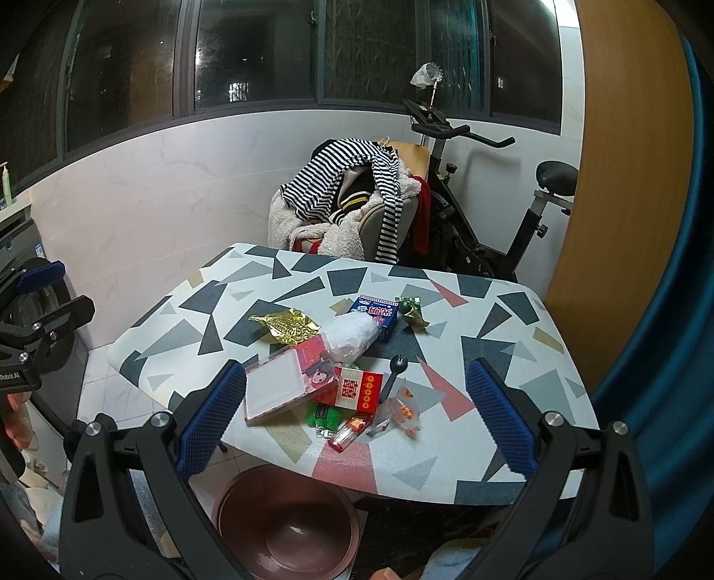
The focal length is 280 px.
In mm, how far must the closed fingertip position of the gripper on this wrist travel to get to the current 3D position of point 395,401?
241

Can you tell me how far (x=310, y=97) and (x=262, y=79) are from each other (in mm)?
305

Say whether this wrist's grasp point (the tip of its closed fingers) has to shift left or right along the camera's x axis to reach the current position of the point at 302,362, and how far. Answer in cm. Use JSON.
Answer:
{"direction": "left", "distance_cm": 8.0}

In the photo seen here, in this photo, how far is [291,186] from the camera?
1110 mm

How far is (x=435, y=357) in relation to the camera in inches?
18.14

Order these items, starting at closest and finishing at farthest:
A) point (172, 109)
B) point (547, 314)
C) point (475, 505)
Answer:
point (475, 505), point (547, 314), point (172, 109)

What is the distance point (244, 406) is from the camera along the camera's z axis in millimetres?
363

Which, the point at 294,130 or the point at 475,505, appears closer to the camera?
the point at 475,505

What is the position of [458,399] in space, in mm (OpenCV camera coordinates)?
(155, 176, 378)

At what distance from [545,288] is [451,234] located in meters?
0.553

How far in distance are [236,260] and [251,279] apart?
5.28 inches

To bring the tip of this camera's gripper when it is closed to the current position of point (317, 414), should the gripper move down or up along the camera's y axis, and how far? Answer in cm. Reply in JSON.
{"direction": "down", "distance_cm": 13.8}

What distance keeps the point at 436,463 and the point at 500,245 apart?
1281 millimetres

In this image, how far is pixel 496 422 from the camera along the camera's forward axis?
0.083 metres

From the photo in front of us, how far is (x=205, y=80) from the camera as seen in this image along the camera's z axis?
91.8 centimetres

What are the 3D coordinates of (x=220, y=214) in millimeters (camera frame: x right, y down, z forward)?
(-663, -346, 1180)

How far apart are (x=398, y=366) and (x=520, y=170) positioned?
1.190m

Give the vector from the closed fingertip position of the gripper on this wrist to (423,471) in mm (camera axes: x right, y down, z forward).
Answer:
(83, 198, 153)

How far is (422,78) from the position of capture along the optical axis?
1329mm

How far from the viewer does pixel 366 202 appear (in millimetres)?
943

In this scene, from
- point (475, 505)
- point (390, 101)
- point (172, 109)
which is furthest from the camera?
point (390, 101)

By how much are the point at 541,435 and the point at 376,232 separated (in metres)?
0.889

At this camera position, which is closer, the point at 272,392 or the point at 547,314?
the point at 272,392

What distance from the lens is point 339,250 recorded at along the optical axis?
0.917 meters

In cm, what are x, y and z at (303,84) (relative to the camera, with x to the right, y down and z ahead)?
(-30.2, -112.1, 120.8)

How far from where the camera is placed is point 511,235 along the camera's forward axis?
48.43 inches

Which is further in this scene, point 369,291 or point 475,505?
point 369,291
